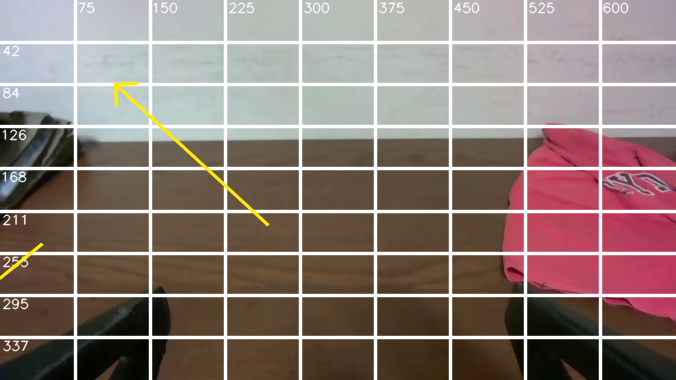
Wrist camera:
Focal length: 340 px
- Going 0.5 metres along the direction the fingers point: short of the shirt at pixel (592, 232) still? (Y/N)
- N
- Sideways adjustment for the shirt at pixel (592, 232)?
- 0.278 metres to the right or so.
